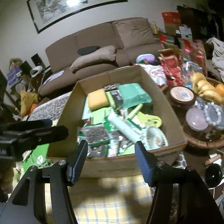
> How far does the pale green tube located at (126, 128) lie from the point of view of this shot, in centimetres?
24.0 centimetres.
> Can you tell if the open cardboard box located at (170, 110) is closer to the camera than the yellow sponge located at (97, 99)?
Yep.
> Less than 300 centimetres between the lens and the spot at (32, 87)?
Yep.
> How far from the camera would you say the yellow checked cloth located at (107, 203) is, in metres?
0.205 metres.
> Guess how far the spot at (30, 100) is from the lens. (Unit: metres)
1.055 metres.
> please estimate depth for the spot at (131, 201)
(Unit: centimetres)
19.8 centimetres.
